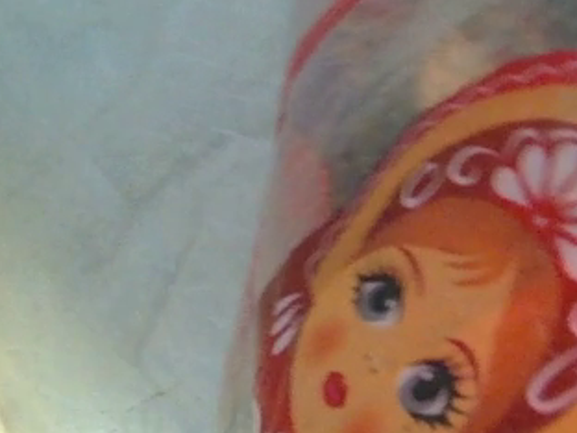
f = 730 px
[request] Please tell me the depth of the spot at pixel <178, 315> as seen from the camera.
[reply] 29.6 cm
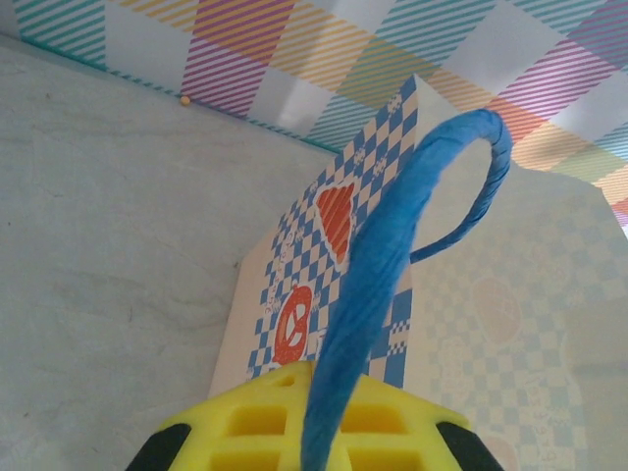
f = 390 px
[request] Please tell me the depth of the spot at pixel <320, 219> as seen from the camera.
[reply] 20.9 cm
